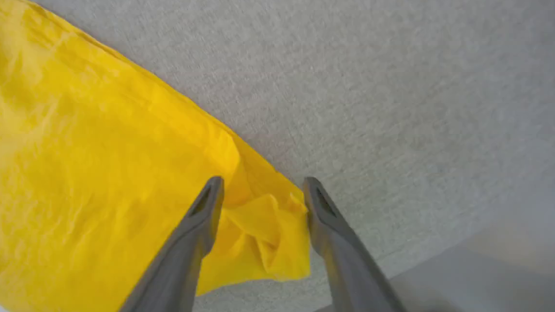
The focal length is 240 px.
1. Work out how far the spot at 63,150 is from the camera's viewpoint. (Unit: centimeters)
approximately 13.3 centimeters
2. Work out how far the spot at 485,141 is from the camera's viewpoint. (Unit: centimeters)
approximately 12.8 centimeters
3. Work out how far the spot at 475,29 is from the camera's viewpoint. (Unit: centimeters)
approximately 12.9 centimeters
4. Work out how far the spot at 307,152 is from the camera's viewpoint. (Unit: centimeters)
approximately 13.3 centimeters
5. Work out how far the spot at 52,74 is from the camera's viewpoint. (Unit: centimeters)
approximately 13.9 centimeters
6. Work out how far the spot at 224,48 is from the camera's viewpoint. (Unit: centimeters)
approximately 13.7 centimeters
